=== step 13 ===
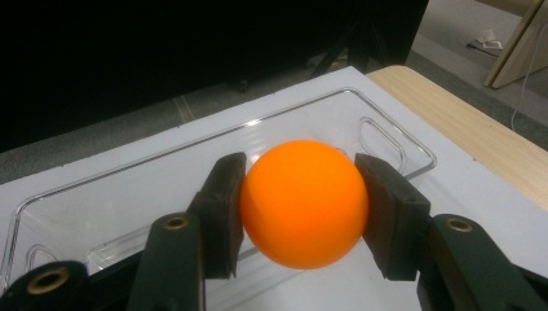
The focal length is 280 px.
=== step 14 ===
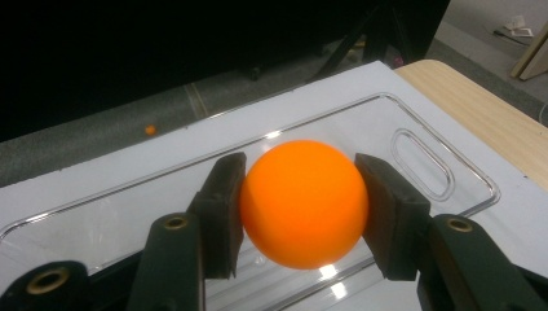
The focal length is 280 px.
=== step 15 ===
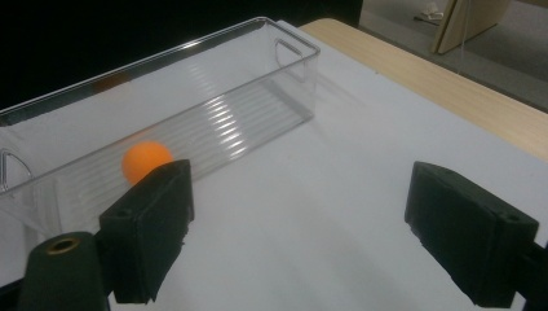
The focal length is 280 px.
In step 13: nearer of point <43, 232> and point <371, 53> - point <43, 232>
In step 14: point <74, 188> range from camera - 0.26 meters
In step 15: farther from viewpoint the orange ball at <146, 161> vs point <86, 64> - point <86, 64>
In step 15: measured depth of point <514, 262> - 0.07 meters
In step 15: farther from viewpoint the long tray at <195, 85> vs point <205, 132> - the long tray at <195, 85>
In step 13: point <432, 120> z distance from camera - 0.35 meters
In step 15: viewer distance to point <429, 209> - 0.09 meters
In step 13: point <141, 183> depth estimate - 0.21 meters
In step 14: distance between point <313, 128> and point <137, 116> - 1.26 meters
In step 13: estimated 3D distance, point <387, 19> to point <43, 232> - 1.38 meters
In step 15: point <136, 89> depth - 0.27 meters
